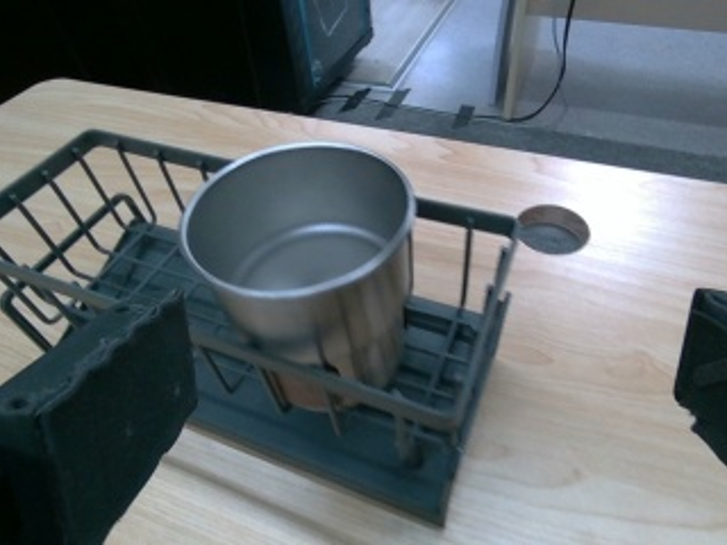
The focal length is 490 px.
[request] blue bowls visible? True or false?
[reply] False.
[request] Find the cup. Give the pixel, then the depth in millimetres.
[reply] <303, 257>, 211mm
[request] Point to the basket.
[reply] <37, 228>
